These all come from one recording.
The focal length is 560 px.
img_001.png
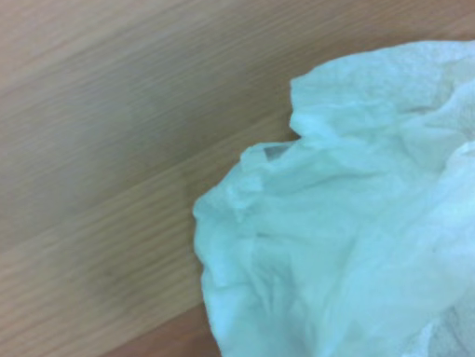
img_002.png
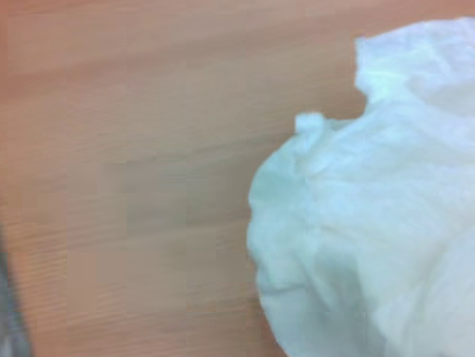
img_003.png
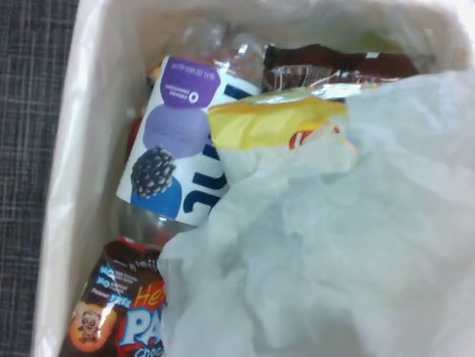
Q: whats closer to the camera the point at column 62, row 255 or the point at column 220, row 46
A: the point at column 62, row 255
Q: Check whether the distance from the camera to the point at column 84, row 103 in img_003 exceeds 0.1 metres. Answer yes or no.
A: yes
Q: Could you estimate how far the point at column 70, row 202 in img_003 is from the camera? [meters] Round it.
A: 0.33 metres
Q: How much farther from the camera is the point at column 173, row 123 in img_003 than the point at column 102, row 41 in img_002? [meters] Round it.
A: 0.08 metres
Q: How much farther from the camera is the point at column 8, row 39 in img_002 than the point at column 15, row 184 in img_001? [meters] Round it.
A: 0.15 metres
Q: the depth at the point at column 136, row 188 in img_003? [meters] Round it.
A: 0.38 metres
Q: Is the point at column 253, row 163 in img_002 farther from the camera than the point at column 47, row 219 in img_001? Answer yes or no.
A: yes
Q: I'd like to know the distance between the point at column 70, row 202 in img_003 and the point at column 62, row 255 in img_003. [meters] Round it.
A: 0.03 metres
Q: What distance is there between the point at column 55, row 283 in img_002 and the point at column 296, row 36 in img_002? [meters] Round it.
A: 0.18 metres
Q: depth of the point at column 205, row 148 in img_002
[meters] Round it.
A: 0.30 metres
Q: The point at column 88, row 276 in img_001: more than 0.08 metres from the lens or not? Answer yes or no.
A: yes
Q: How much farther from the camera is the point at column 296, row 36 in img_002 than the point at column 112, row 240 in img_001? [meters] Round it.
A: 0.14 metres
